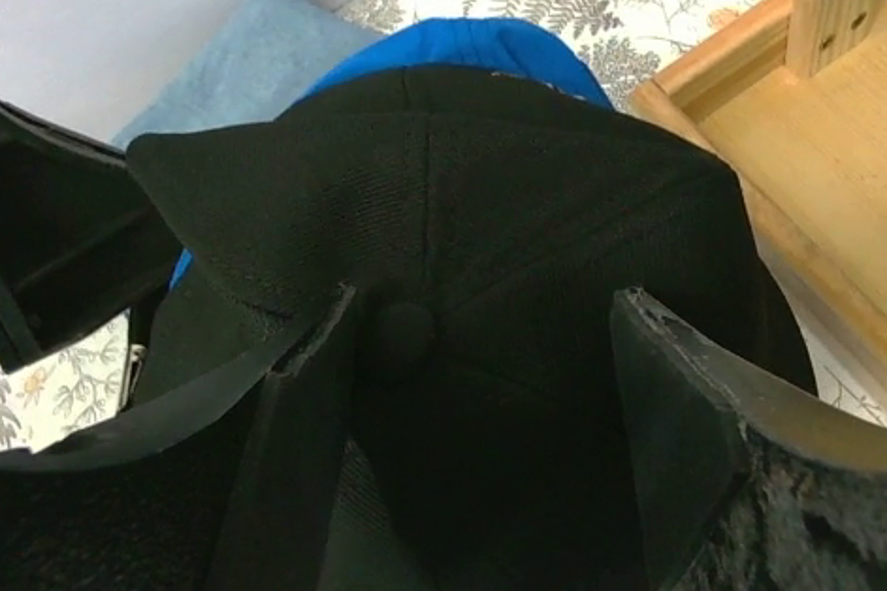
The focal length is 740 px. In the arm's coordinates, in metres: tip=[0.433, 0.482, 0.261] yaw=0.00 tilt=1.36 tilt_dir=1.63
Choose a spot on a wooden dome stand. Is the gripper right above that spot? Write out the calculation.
Wooden dome stand: at (880, 96)
Going straight down, the gripper lands at: (490, 308)
Offset right in the picture ≈ 0.158 m
Offset up in the picture ≈ 0.192 m
Picture right, in the arm's axes = (cos(yaw), sin(yaw)) = (cos(0.00), sin(0.00)) = (1.000, 0.000)
Picture up, in the arm's axes = (-sin(yaw), cos(yaw)) = (0.000, 1.000)
Move = offset right · picture right + offset up · picture up = 0.158 · (1.000, 0.000) + 0.192 · (0.000, 1.000) = (0.158, 0.192) m
Target = tip + move = (0.433, 0.482) + (0.158, 0.192) = (0.591, 0.674) m
Length of the move = √(0.158² + 0.192²) = 0.249 m
Lined up (within 0.02 m)? 0.249 ≥ 0.02, so no
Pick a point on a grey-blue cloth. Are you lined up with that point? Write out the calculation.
Grey-blue cloth: at (281, 44)
Going straight down, the gripper lands at: (490, 308)
Offset right in the picture ≈ -0.211 m
Offset up in the picture ≈ 0.290 m
Picture right, in the arm's axes = (cos(yaw), sin(yaw)) = (cos(0.00), sin(0.00)) = (1.000, 0.000)
Picture up, in the arm's axes = (-sin(yaw), cos(yaw)) = (0.000, 1.000)
Move = offset right · picture right + offset up · picture up = -0.211 · (1.000, 0.000) + 0.290 · (0.000, 1.000) = (-0.211, 0.290) m
Target = tip + move = (0.433, 0.482) + (-0.211, 0.290) = (0.222, 0.772) m
Length of the move = √((-0.211)² + 0.290²) = 0.359 m
Lined up (within 0.02 m)? 0.359 ≥ 0.02, so no
